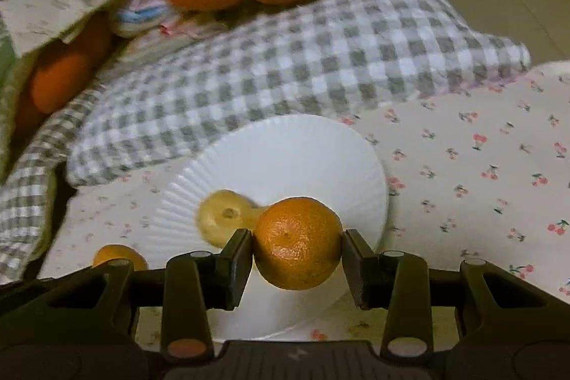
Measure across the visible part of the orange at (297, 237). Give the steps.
Real size ≈ 3.3 cm
Opposite edges: (297, 197), (297, 290)
Size in pixels = 290 - 197 = 93 px
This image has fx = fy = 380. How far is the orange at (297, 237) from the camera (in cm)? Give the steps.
Distance = focal length * real size / size in pixels = 380 * 3.3 / 93 = 13.5 cm
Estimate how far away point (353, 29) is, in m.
0.38
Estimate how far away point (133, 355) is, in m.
0.05
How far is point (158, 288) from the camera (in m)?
0.09
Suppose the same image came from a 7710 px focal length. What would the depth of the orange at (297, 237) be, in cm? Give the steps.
Distance = focal length * real size / size in pixels = 7710 * 3.3 / 93 = 273.6 cm
